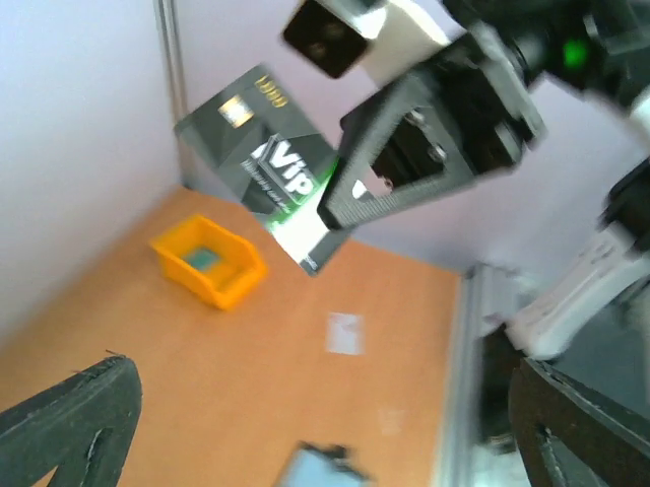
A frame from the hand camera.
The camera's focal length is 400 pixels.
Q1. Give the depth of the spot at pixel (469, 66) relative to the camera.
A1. Roughly 184 mm.

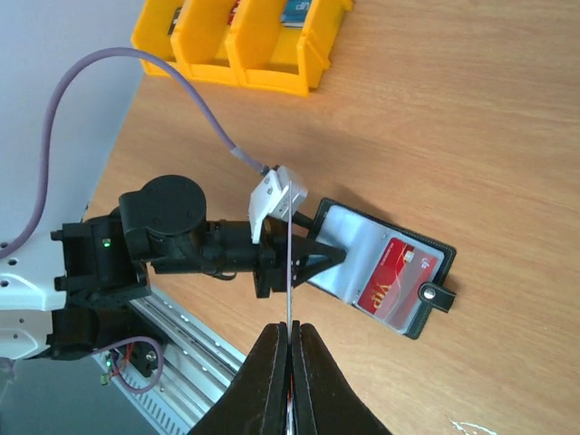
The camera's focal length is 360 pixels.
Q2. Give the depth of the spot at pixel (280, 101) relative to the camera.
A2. Roughly 521 mm.

